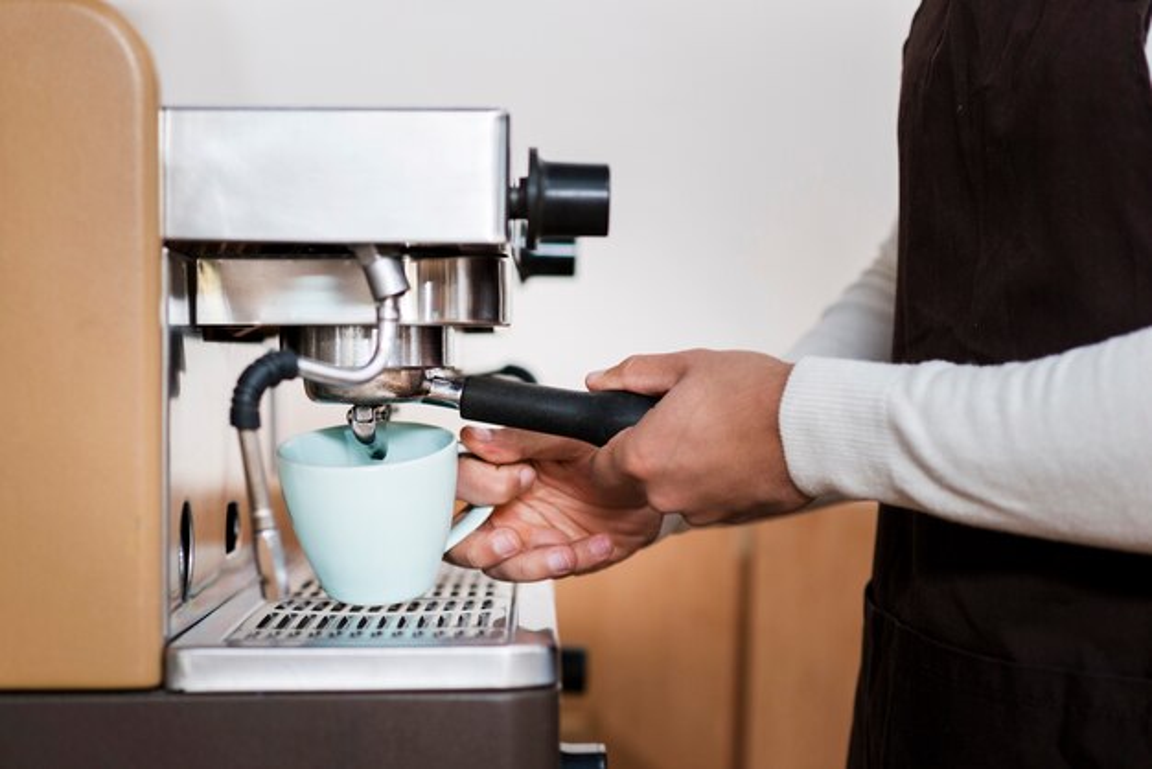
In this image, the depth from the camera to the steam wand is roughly 33.4 inches.
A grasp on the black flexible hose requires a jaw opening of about 0.5 inches.
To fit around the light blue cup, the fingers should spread 4.0 inches.
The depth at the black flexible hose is 32.1 inches.
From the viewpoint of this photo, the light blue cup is 34.7 inches away.
